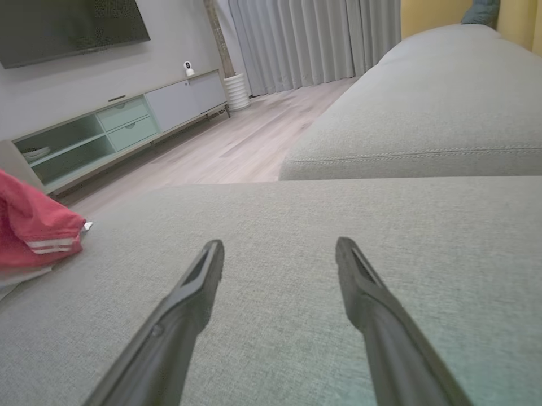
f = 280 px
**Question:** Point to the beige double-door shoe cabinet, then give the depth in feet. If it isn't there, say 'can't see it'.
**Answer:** can't see it

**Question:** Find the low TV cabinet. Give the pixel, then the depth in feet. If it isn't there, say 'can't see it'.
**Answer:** (117, 130), 7 ft

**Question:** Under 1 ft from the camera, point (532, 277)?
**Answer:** Yes

